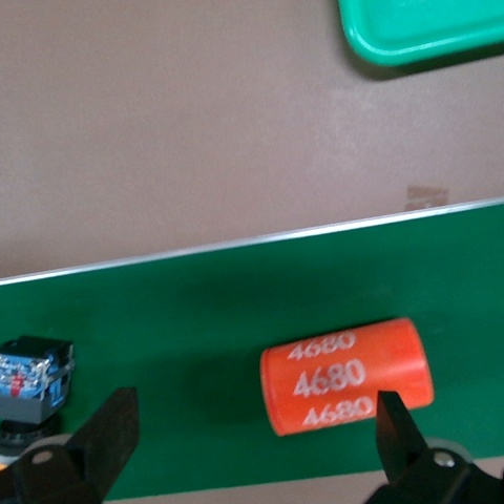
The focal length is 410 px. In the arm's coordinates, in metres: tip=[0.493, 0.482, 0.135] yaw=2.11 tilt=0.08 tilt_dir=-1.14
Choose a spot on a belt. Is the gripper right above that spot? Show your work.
Belt: pixel (233, 347)
Going straight down, the gripper lands at: (274, 355)
Error right in the image ≈ -0.026 m
Error up in the image ≈ -0.003 m
Image right, in the arm's axes = (cos(yaw), sin(yaw)) = (cos(2.11), sin(2.11)) = (-0.513, 0.858)
Image up, in the arm's axes = (-sin(yaw), cos(yaw)) = (-0.858, -0.513)
Move = error right × image right + error up × image up = -0.026 × (-0.513, 0.858) + (-0.003) × (-0.858, -0.513) = (0.016, -0.021) m
Target = tip + move = (0.493, 0.482) + (0.016, -0.021) = (0.509, 0.461) m
Length of the move = √(0.016² + (-0.021)²) = 0.026 m
Lined up (within 0.02 m)? 0.026 ≥ 0.02, so no
